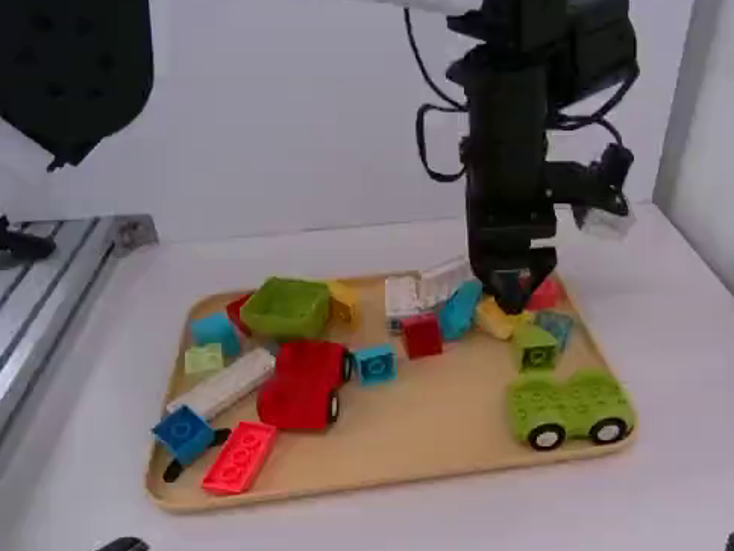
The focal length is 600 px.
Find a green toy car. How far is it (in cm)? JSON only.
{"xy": [587, 407], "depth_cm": 46.0}
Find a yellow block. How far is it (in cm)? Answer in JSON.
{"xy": [345, 308], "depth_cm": 56.5}
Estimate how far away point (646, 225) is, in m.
0.734
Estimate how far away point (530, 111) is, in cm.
40.1
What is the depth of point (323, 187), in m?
0.710
